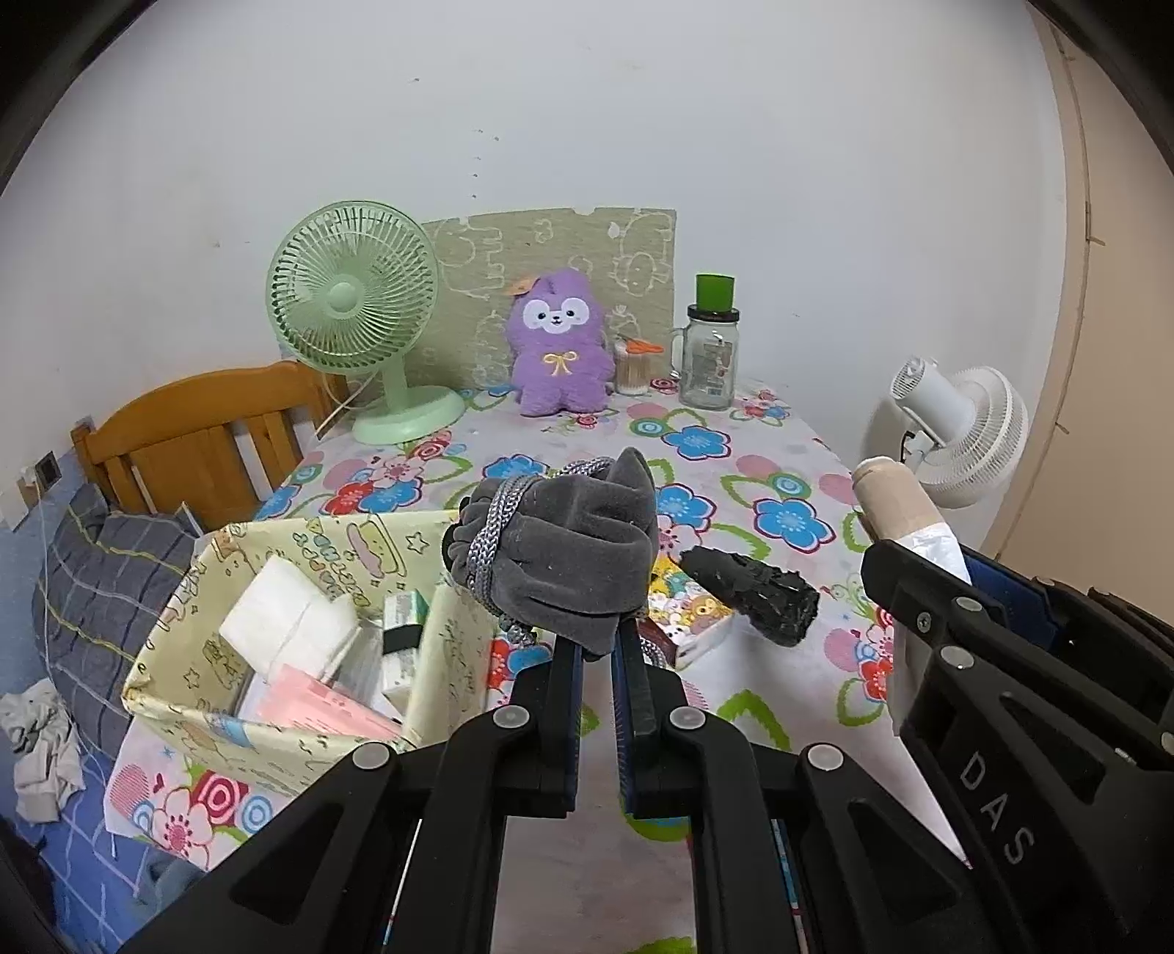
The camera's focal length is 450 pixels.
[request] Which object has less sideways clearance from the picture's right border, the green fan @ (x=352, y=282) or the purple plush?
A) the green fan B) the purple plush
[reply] B
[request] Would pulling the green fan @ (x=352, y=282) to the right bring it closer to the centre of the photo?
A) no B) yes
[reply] B
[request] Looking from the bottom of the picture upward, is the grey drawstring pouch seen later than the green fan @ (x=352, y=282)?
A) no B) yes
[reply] A
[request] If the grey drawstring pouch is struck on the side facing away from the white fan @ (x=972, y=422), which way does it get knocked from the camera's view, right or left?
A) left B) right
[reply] B
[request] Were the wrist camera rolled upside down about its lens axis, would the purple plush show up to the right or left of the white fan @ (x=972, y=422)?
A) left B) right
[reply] B
